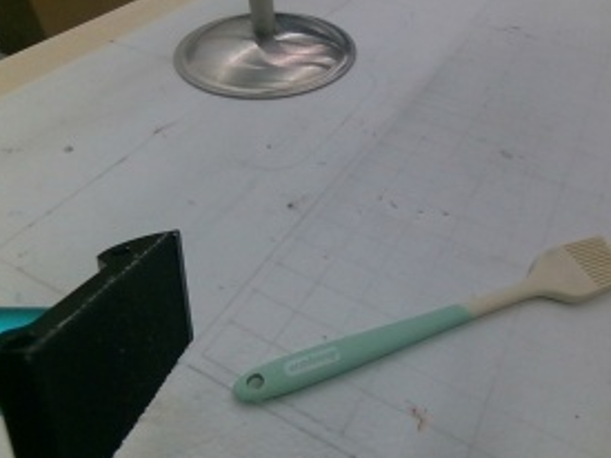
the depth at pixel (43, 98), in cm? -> Depth: 37.2 centimetres.
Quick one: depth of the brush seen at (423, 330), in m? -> Approximately 0.217 metres.
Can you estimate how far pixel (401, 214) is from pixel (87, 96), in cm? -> They're about 24.9 centimetres apart.
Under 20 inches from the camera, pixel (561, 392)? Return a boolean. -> true
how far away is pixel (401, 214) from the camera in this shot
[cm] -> About 27.2 centimetres.
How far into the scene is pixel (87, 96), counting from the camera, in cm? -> Pixel (87, 96) sits about 37.2 centimetres away.
